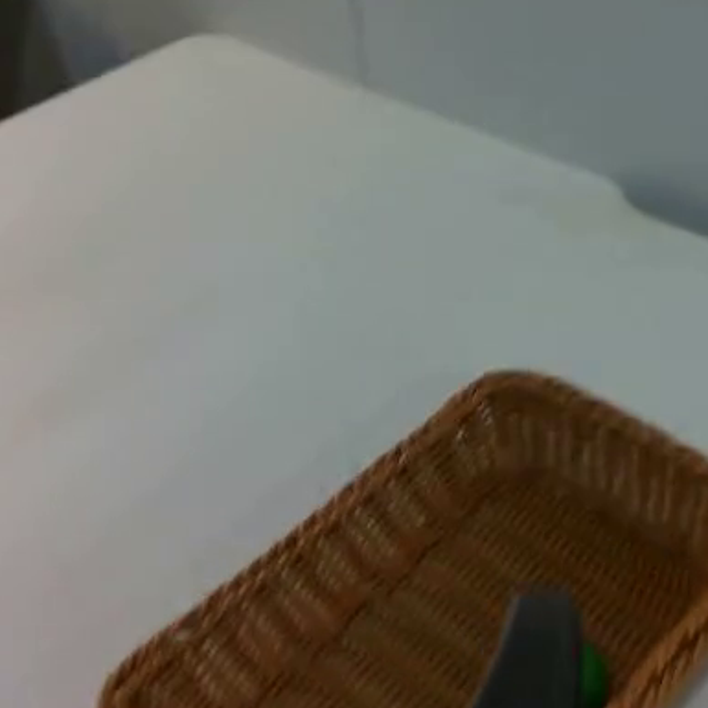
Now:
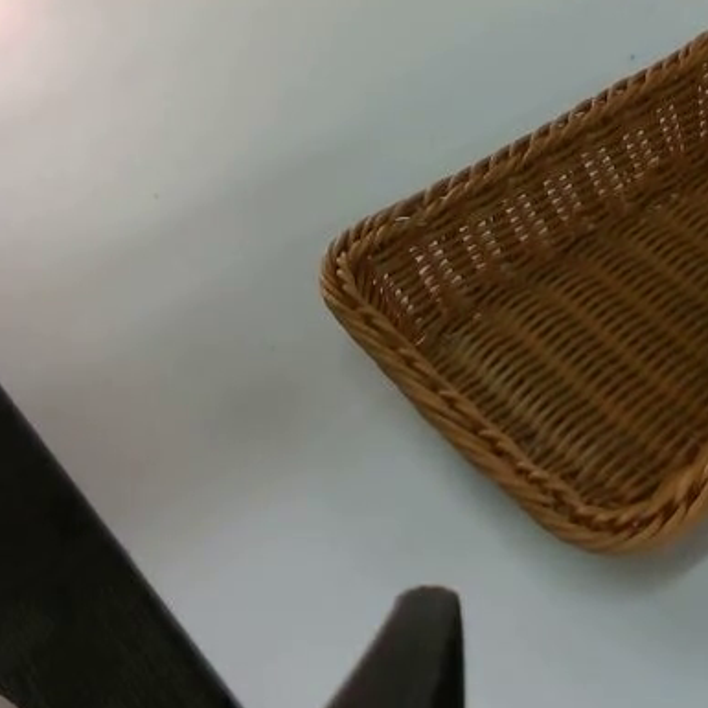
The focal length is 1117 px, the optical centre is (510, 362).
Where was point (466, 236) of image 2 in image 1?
[246, 636]
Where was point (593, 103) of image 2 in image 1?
[356, 484]
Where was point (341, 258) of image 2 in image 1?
[116, 698]
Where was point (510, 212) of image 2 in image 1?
[287, 603]
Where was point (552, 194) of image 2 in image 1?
[327, 575]
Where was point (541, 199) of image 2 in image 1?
[317, 583]
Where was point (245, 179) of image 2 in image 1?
[18, 583]
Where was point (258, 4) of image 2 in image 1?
[23, 381]
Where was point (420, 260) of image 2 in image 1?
[201, 670]
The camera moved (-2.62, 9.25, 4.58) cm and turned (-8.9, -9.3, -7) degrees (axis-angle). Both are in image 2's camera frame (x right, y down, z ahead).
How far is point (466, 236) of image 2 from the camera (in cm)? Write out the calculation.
Match in image 1: (246, 636)
Lens distortion: small
Corrected for the turn = (246, 636) rotated by (8.9, 9.3, 7) degrees = (416, 431)
Shift in y = 431 - 236 = 195 px
Pixels from centre = 431 - 362 = 69 px
Depth = (focal length * move down - pixels from centre * move ahead) / shift = (1117 * 9.25 - 69 * 4.58) / 195 = (10332.25 - 316.02) / 195 = 10016.23 / 195 = 51.4 cm
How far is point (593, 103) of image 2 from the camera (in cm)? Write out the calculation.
Match in image 1: (356, 484)
Lens distortion: small
Corrected for the turn = (356, 484) rotated by (8.9, 9.3, 7) degrees = (535, 301)
Shift in y = 301 - 103 = 198 px
Pixels from centre = 301 - 362 = -61 px
Depth = (focal length * move down - pixels from centre * move ahead) / shift = (1117 * 9.25 - (-61) * 4.58) / 198 = (10332.25 - (-279.38)) / 198 = 10611.63 / 198 = 53.6 cm
